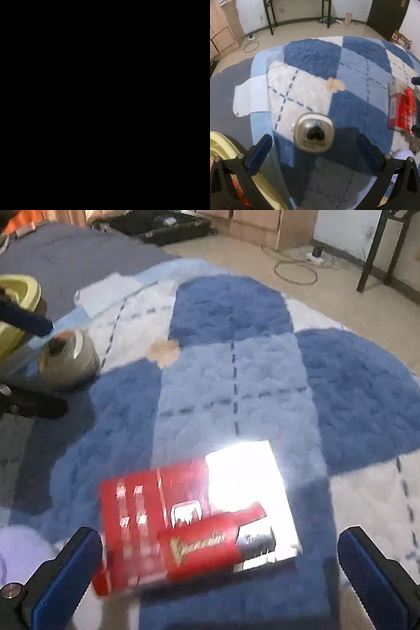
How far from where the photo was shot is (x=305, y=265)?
4.586 ft

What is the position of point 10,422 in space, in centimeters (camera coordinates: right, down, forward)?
(-15.4, 0.0, 18.9)

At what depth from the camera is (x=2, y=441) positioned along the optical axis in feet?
0.59

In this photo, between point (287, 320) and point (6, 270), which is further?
point (6, 270)

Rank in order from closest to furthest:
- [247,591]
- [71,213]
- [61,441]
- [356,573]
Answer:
1. [356,573]
2. [247,591]
3. [61,441]
4. [71,213]

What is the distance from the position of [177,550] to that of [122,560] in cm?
2.6

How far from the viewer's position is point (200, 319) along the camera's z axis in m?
0.23

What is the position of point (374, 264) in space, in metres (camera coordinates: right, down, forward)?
(0.977, -0.958, 1.390)

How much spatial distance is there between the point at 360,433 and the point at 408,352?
112.5 cm

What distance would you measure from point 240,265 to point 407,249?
99.0 centimetres

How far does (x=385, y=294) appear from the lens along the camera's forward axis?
1.27 metres

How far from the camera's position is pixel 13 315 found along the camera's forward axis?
0.624 ft

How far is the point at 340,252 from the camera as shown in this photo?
1524mm

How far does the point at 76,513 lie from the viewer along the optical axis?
14.9cm

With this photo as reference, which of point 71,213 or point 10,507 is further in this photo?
point 71,213

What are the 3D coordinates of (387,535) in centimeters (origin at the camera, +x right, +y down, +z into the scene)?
(9.4, 6.0, 12.7)

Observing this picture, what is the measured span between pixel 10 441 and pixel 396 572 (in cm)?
23.5

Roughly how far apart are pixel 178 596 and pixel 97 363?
171 millimetres

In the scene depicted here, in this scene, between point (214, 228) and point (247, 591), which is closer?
point (247, 591)

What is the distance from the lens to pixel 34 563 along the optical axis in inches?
4.81

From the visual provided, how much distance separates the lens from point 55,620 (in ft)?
0.20

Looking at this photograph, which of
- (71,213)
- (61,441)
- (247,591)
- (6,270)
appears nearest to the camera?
(247,591)

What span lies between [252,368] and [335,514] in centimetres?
11.0
